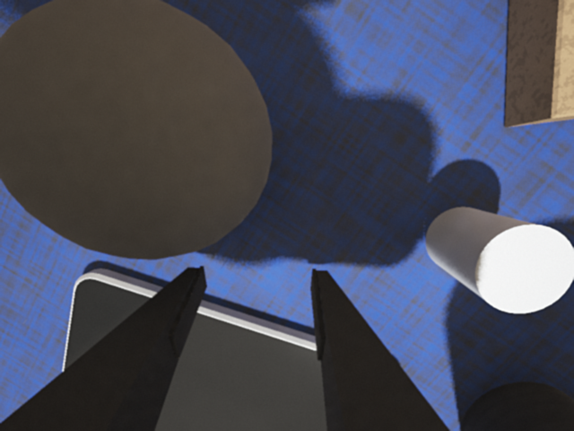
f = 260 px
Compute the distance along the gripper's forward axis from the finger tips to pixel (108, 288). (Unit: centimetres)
0.7 cm

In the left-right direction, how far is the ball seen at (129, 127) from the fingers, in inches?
left by 0.6 in

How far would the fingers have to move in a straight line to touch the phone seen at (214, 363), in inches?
2.0 in

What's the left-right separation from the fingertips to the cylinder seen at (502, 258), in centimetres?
right by 7.4 cm

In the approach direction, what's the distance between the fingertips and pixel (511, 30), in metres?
0.033 m

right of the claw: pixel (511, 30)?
yep

